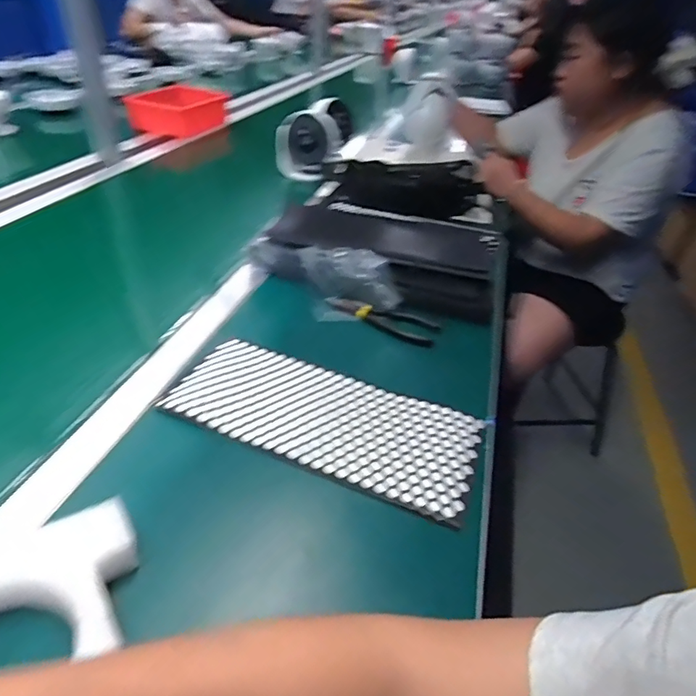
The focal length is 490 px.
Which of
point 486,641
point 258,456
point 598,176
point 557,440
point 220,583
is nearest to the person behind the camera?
point 486,641

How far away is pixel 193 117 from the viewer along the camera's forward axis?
130.1cm

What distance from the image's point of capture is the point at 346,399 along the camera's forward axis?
52.8 centimetres

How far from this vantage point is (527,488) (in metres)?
1.62

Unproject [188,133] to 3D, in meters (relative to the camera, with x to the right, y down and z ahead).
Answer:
(-0.415, -0.559, 1.268)

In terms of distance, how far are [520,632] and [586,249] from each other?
102.7cm

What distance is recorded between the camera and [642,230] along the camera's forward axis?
1.04m

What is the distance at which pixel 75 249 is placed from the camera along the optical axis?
0.91 meters

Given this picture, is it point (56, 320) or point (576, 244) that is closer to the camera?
point (56, 320)

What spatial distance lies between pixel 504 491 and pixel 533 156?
103.5cm

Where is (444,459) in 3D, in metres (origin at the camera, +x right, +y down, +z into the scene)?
(0.094, 0.108, 0.473)

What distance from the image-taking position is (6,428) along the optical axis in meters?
0.79

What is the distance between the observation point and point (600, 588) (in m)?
1.55

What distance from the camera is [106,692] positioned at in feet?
0.80

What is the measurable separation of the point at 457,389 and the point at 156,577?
19.36 inches

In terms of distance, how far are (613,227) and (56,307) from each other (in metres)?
1.12

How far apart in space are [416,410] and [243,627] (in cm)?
29.1

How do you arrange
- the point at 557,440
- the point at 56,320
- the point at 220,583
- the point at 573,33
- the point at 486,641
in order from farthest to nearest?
the point at 557,440 > the point at 573,33 > the point at 56,320 > the point at 220,583 > the point at 486,641

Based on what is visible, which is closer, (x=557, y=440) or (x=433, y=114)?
(x=433, y=114)

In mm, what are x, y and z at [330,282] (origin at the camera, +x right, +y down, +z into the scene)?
(-24, -90, 664)

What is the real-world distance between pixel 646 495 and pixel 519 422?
50.1cm

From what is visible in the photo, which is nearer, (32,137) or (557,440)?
(32,137)

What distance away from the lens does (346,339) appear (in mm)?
793
